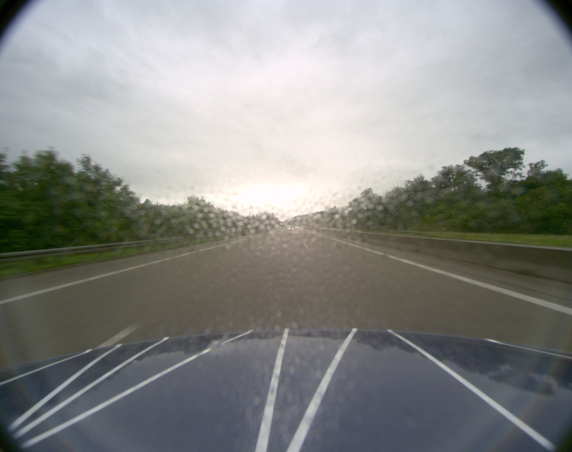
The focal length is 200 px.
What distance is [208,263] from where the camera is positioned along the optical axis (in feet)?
31.5

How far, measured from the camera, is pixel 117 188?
22.2 m

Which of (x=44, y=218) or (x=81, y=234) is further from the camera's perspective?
(x=81, y=234)

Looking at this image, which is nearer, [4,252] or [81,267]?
[81,267]

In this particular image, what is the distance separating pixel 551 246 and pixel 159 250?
1316 inches

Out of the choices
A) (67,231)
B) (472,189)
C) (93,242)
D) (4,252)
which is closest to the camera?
(4,252)

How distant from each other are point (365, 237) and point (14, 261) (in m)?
20.9

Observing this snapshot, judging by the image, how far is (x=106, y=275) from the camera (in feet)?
24.3

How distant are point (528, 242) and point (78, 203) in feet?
129

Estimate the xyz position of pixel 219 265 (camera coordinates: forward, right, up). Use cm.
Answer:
(896, -303, -167)

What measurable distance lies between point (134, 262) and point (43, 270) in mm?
3004

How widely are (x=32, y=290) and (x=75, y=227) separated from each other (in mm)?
11269

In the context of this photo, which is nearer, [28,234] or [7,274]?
[7,274]

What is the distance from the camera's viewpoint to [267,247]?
652 inches

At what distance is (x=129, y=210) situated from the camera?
21.5 m

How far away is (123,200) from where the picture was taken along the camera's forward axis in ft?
71.5

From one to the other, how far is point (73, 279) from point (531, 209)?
269 ft

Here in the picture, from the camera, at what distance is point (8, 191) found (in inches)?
584

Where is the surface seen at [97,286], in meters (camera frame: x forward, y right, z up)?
(6.06, -5.73, -1.75)

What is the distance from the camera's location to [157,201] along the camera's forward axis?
52.9 meters

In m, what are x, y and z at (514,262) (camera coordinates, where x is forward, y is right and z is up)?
(6.16, 6.99, -1.05)

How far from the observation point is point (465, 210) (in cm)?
6958

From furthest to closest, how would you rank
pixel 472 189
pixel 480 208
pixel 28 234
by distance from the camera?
pixel 472 189
pixel 480 208
pixel 28 234
